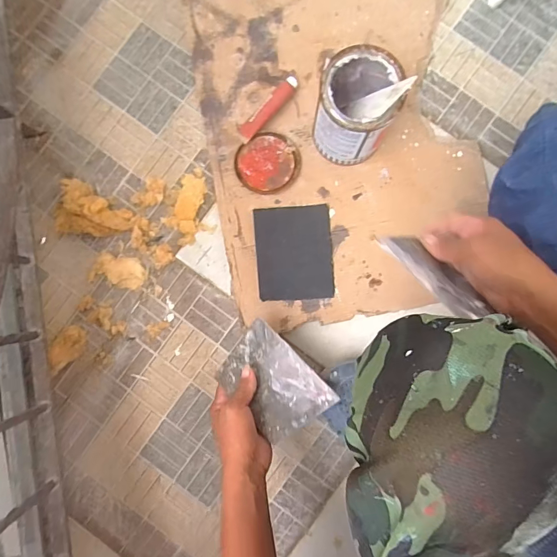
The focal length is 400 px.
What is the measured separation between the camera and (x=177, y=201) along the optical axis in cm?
60.6

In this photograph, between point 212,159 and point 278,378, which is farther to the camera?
point 212,159

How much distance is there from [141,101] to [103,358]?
1.324 feet

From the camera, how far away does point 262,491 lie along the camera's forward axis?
0.439 metres

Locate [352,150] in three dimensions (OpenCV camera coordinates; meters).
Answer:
(0.101, -0.175, 0.544)

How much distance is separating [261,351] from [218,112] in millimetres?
368

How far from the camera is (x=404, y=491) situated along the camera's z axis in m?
0.179

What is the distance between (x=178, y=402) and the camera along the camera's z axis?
0.598 metres

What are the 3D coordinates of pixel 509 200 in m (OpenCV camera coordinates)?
(0.306, -0.104, 0.529)

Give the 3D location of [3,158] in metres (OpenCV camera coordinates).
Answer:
(-0.376, -0.164, 0.545)

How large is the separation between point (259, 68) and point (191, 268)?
12.88 inches

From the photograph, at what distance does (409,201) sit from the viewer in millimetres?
597

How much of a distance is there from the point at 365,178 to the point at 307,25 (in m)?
0.255

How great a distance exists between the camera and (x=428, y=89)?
0.615 m

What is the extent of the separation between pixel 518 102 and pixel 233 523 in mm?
691

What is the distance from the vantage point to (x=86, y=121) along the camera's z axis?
0.630 meters

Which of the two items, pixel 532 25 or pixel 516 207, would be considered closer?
pixel 516 207

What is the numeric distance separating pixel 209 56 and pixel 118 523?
0.719 m

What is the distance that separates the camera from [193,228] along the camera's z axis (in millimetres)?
608

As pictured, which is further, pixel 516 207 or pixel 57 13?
pixel 57 13

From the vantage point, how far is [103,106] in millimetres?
630
